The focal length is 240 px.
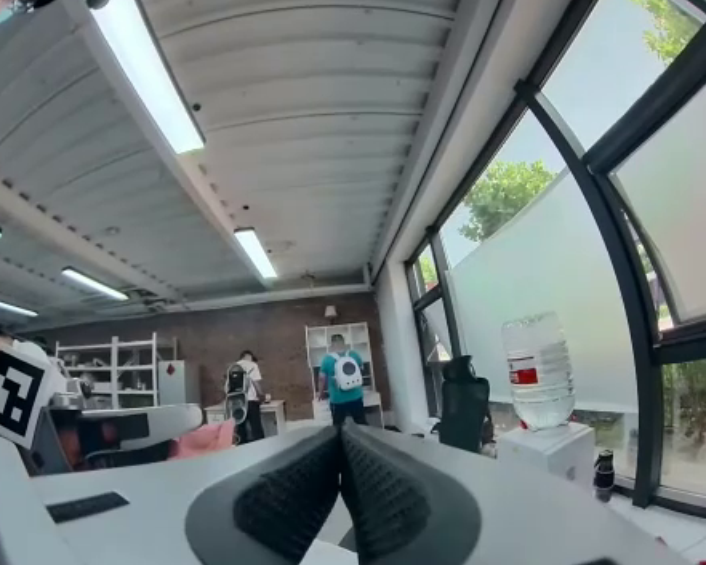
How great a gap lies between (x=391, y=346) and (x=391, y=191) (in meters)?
2.524

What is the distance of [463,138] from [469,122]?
14.9 cm

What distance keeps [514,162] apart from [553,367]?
4.894 ft

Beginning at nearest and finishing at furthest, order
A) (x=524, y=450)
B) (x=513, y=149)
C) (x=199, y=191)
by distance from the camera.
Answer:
1. (x=524, y=450)
2. (x=513, y=149)
3. (x=199, y=191)

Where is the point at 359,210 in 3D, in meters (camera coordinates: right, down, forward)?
(0.085, -0.912, 3.024)

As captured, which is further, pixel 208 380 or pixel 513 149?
pixel 208 380

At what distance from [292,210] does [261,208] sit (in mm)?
358

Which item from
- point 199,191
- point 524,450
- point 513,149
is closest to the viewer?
point 524,450

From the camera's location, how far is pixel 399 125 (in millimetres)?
1900

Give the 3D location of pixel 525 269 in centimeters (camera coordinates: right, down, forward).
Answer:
(122.7, -10.9, 154.0)

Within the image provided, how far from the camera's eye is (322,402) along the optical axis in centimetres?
352.9

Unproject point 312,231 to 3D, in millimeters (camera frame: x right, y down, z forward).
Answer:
(-550, -717, 3315)

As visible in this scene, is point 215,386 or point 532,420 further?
point 215,386

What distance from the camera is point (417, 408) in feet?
10.535

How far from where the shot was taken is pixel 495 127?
154.6 cm

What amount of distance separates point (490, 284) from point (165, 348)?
5.784m

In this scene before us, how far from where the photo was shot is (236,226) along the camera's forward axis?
284.9cm

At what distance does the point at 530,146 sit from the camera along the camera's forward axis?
133.7 centimetres

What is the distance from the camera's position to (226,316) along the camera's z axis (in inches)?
179.04

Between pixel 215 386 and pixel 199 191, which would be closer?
pixel 199 191

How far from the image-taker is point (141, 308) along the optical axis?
13.528 feet

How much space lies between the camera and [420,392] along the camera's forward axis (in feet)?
10.788

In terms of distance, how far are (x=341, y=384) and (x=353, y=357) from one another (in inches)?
17.42
